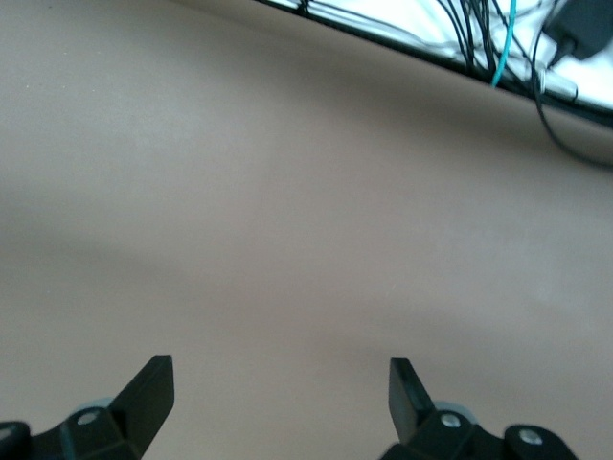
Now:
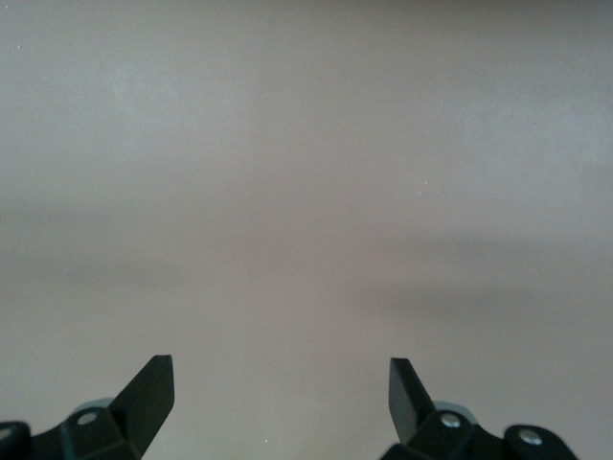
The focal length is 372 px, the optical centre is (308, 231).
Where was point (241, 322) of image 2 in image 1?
[197, 379]
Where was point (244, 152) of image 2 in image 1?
[239, 223]
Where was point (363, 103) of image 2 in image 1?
[353, 205]
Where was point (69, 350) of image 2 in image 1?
[16, 372]
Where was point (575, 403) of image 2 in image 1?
out of view
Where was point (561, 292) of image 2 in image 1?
[498, 411]
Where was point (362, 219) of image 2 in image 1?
[331, 306]
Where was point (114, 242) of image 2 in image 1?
[95, 276]
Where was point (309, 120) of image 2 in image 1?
[303, 208]
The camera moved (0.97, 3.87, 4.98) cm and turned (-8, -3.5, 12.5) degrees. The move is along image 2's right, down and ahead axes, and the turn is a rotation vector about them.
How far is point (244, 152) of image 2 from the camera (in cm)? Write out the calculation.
Same point in image 1: (239, 223)
Lens distortion: small
Corrected for the turn = (239, 223) rotated by (8, 3.5, -12.5) degrees = (256, 184)
Parallax in y = 184 - 152 = 32 px
Pixels from centre = 184 - 231 = -47 px
Depth = (focal length * move down - pixels from centre * move ahead) / parallax = (372 * 3.87 - (-47) * 4.98) / 32 = (1439.64 - (-234.06)) / 32 = 1673.7 / 32 = 52.3 cm
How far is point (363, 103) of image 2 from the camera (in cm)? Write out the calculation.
Same point in image 1: (353, 205)
Lens distortion: small
Corrected for the turn = (353, 205) rotated by (8, 3.5, -12.5) degrees = (365, 140)
Parallax in y = 140 - 103 = 37 px
Pixels from centre = 140 - 231 = -91 px
Depth = (focal length * move down - pixels from centre * move ahead) / parallax = (372 * 3.87 - (-91) * 4.98) / 37 = (1439.64 - (-453.18)) / 37 = 1892.82 / 37 = 51.2 cm
